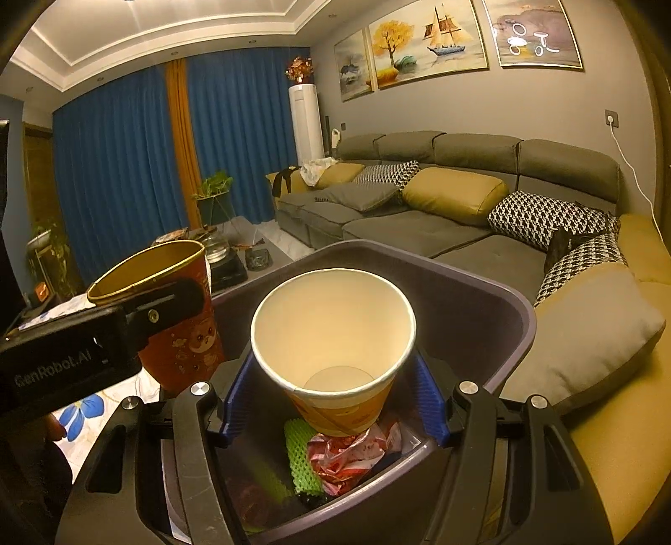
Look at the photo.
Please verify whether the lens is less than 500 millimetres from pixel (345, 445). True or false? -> true
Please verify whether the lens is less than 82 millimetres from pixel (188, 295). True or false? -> false
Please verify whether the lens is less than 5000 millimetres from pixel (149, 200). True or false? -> true
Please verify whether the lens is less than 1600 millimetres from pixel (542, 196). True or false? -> true
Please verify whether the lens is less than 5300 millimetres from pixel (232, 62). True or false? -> true
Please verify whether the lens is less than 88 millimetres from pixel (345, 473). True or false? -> false
